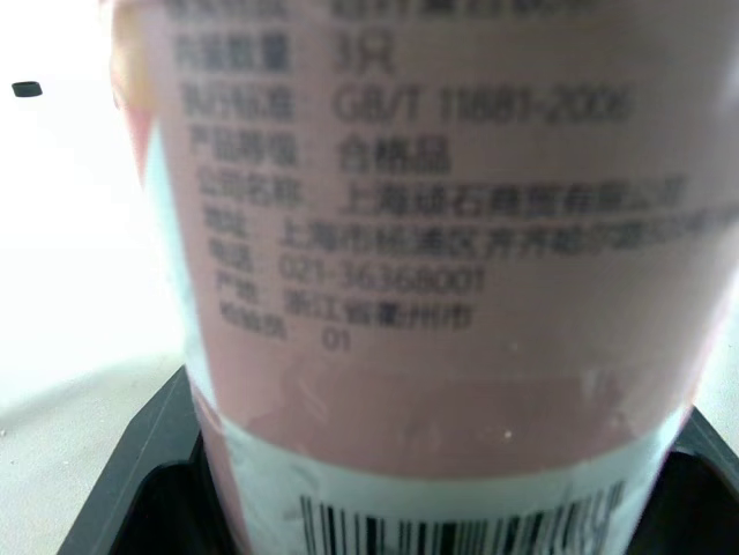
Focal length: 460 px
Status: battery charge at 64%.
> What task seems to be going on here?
It looks like an item is being picked up or moved with a gripper.
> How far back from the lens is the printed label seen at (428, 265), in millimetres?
46 mm
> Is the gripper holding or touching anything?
It appears to be holding a pinkish, rounded container with Chinese text and a barcode on it.
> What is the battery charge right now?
The battery charge is at 64%.
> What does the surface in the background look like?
It is a pale, whitish surface that looks very bright toward the upper left.
